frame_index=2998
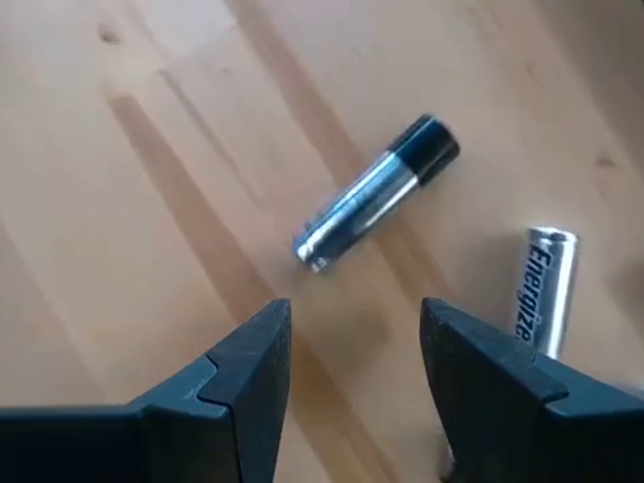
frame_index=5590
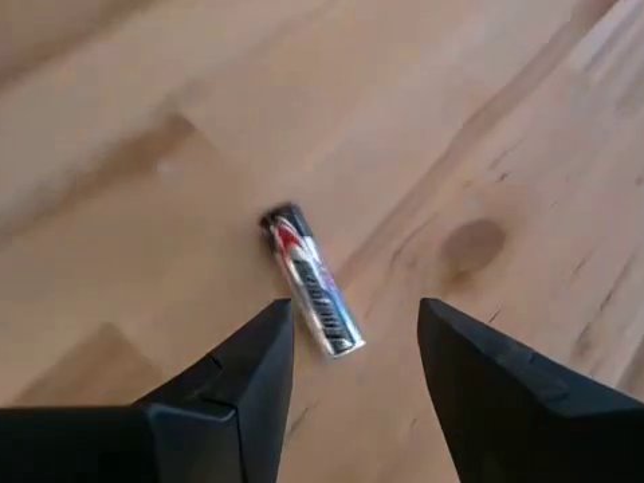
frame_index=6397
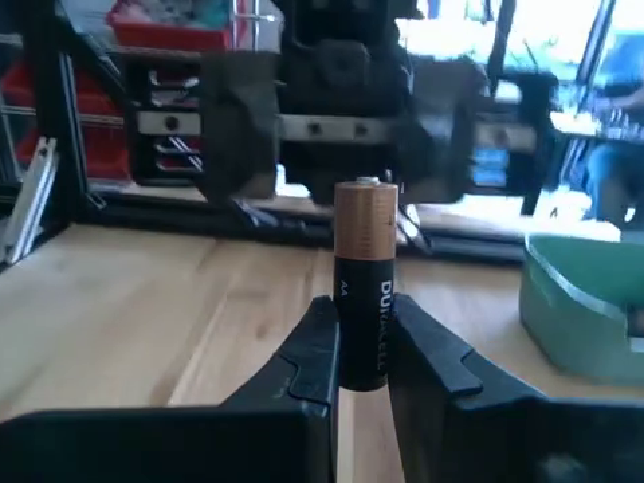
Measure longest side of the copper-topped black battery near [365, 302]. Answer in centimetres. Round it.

5 cm.

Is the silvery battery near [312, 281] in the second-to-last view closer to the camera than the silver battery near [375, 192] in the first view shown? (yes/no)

No.

